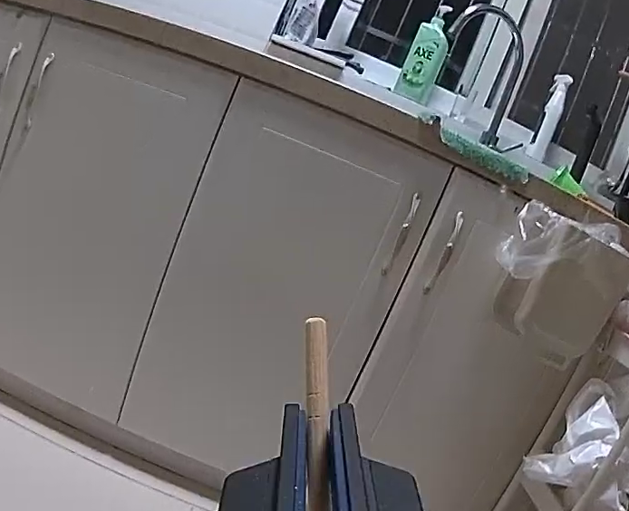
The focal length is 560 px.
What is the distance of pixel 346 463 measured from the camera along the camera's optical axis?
99 mm

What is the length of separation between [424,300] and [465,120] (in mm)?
711

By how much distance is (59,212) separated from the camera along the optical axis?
907 mm

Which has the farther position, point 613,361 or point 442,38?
point 442,38

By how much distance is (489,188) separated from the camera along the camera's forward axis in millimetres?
871

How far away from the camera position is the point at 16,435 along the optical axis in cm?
91.0

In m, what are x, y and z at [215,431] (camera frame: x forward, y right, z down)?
(0.980, -0.182, 0.322)

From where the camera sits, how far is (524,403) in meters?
0.917

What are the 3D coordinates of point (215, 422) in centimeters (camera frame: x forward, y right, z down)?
(97.6, -18.1, 30.3)

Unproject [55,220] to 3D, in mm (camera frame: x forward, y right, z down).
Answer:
(910, -455, -65)

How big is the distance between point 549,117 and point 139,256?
1121 millimetres

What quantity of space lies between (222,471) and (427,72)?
1.084 meters

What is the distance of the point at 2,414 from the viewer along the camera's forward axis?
939 mm

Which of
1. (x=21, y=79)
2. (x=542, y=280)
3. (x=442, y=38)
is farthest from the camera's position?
(x=442, y=38)

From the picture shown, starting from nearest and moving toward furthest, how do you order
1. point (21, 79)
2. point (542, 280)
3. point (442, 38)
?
point (542, 280) < point (21, 79) < point (442, 38)

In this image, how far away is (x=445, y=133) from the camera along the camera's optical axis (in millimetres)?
850

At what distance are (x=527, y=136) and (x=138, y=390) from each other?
1.188 metres

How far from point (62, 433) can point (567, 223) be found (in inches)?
38.54

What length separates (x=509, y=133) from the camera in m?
1.440

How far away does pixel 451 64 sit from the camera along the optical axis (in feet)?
4.933

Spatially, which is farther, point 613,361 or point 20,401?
point 20,401

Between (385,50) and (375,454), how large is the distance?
1070mm

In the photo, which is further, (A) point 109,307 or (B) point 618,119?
(B) point 618,119
